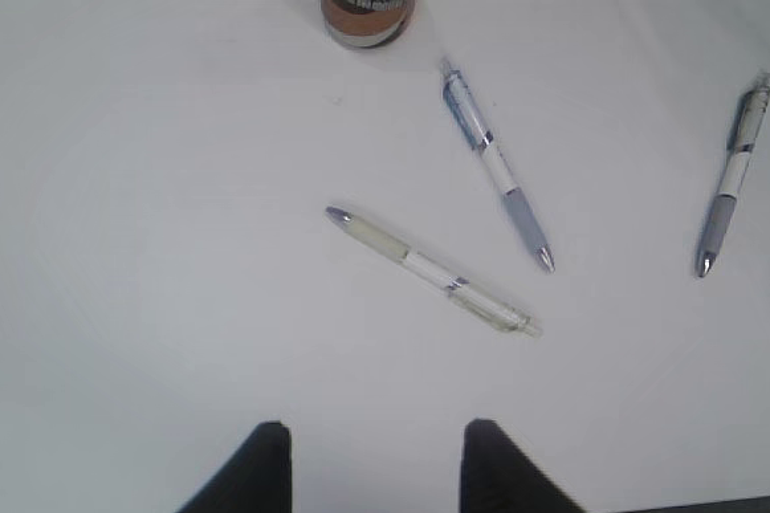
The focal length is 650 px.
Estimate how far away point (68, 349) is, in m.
0.360
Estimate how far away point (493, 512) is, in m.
0.096
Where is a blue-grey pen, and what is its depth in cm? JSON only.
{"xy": [457, 93], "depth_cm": 40.0}
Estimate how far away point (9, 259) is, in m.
0.363
